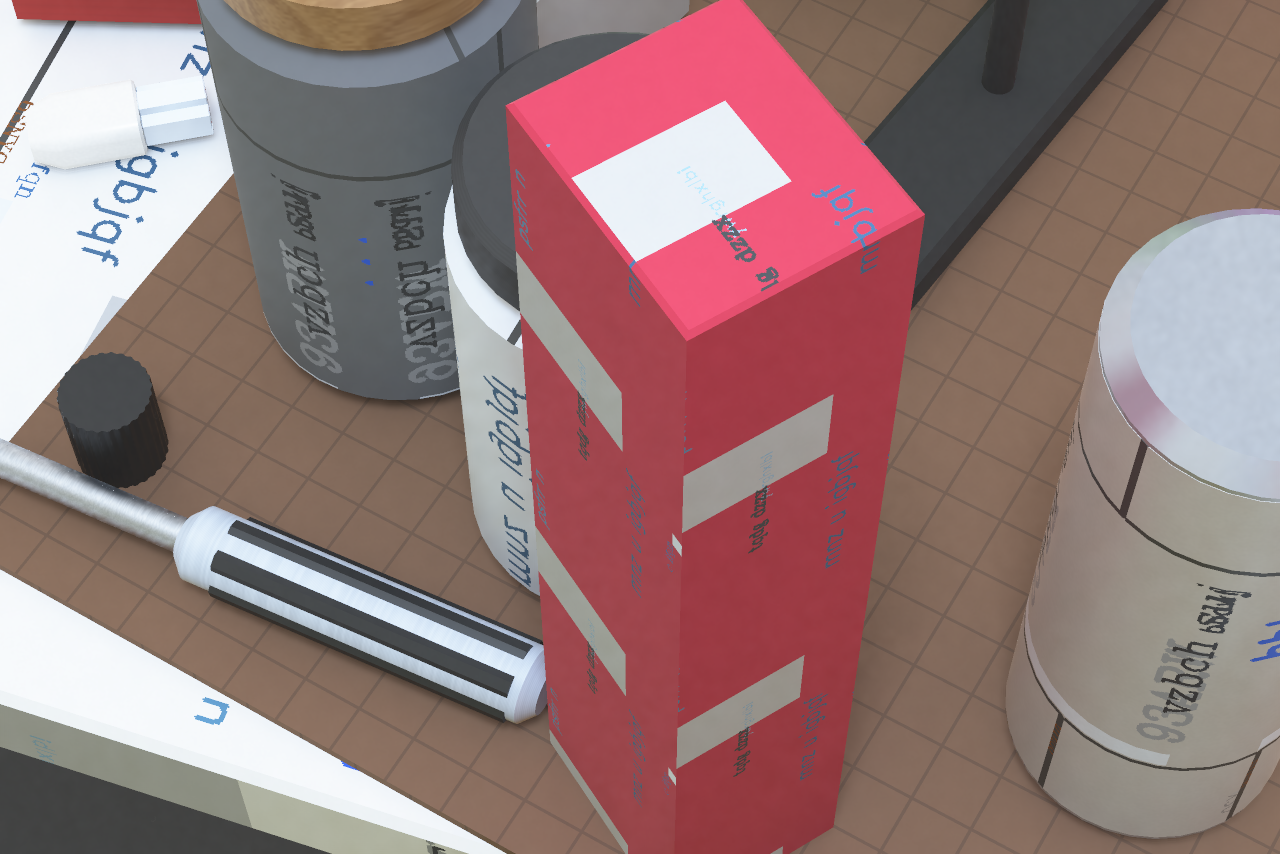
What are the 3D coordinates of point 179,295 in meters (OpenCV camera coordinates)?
(-0.098, -0.028, 0.571)

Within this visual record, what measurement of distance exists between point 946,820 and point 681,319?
0.204m

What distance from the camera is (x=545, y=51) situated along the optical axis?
0.460m

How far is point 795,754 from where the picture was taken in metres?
0.465

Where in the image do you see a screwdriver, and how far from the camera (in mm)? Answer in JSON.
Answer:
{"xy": [317, 593], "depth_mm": 516}

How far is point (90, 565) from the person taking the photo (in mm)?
537

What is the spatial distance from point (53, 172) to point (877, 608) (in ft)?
0.681

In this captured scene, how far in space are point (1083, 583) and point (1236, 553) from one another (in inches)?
1.57

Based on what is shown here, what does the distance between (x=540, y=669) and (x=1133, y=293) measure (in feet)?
0.498

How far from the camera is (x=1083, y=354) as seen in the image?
0.563 meters

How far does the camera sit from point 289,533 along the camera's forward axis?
529 mm

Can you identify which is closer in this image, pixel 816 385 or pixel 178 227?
pixel 816 385

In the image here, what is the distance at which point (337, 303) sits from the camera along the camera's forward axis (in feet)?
1.717

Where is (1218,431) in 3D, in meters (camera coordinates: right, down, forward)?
(0.085, 0.001, 0.396)

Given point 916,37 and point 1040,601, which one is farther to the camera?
point 916,37

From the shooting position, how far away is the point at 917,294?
56.4 centimetres

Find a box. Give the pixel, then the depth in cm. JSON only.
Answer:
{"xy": [705, 425], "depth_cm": 35.1}

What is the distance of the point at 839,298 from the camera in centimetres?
34.5
